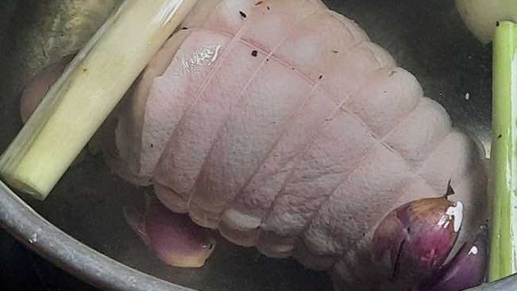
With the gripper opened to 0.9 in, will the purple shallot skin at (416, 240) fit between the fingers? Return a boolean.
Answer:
false
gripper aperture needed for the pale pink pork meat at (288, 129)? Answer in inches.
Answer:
about 3.4 in
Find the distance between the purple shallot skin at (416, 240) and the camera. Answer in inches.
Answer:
about 15.1 in
